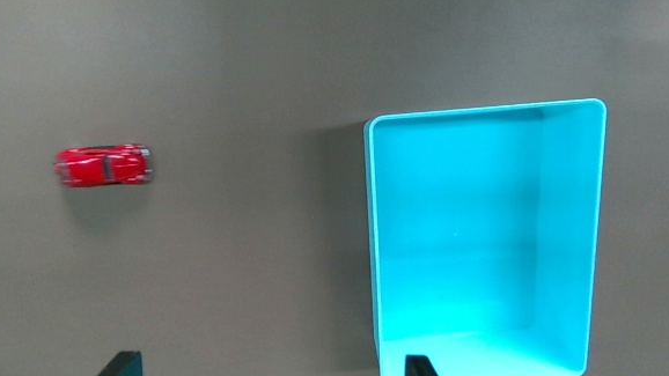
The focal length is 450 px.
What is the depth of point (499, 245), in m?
0.535
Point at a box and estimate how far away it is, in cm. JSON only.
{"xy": [485, 193], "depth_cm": 51.9}
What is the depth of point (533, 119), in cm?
49.6
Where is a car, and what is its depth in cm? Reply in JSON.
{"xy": [89, 166], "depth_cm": 45.8}
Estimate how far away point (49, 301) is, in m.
0.521
